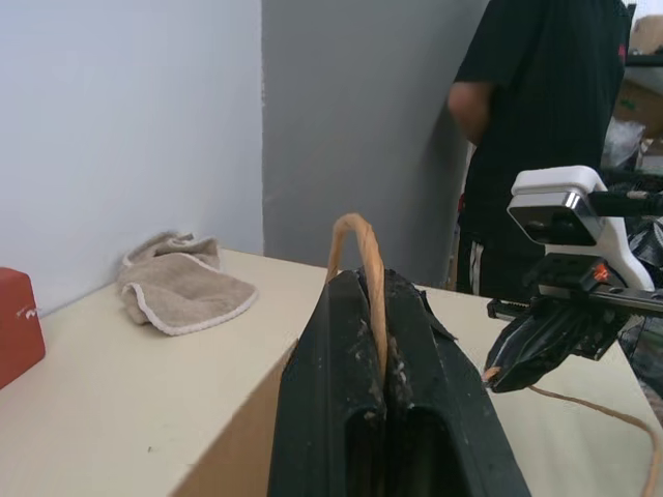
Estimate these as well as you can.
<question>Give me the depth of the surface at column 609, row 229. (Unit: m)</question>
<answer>0.220 meters</answer>
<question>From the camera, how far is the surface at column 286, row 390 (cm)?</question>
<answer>6.2 centimeters</answer>
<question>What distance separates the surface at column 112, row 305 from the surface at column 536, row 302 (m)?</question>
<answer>0.606 meters</answer>
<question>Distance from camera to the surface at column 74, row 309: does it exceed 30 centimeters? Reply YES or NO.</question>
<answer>YES</answer>
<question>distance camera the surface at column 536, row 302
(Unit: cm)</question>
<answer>23.5 centimeters</answer>
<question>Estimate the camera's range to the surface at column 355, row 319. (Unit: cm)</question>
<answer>7.0 centimeters</answer>
